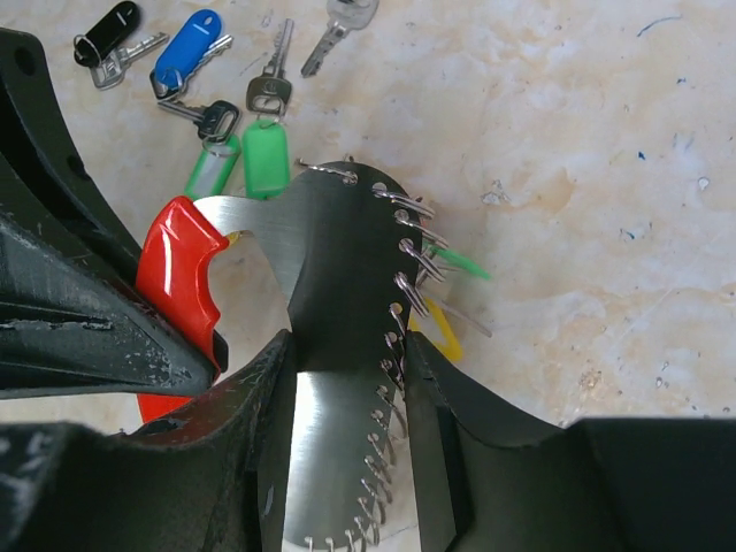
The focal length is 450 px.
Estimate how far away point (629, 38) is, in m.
0.20
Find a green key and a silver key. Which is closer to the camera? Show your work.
Green key: pixel (265, 138), depth ≈ 22.8 cm
Silver key: pixel (108, 75), depth ≈ 26.0 cm
Comparison: 22.8 < 26.0
Closer to the camera: green key
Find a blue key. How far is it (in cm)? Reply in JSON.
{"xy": [185, 51], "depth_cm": 24.4}
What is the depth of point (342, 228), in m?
0.14
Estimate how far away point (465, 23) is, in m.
0.21
